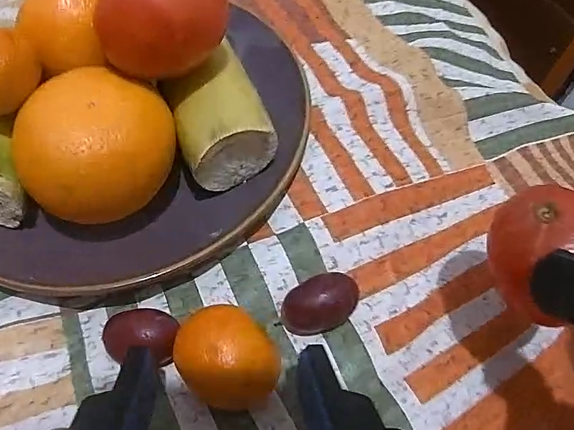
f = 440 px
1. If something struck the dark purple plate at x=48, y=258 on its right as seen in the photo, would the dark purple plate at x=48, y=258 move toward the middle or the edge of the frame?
The edge.
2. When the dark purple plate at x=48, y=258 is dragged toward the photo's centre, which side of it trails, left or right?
Left.
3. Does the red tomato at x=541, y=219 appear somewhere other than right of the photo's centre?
No.
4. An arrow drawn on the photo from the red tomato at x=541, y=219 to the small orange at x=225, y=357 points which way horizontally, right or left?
Left.
